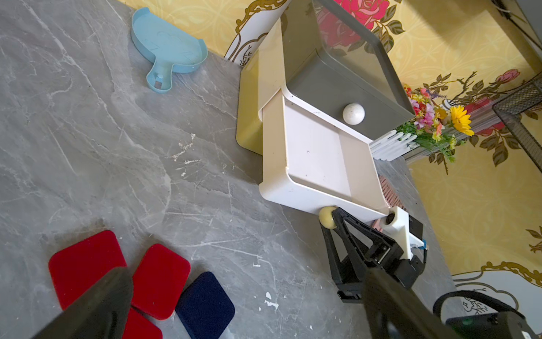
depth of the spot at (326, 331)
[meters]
0.408 meters

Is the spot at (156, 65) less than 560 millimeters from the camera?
yes

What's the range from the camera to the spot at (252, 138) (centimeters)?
42.2 centimeters

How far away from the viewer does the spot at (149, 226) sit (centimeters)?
29.8 centimeters

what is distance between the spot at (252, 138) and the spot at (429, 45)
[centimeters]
47.7 centimeters

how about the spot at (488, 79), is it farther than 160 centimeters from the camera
no

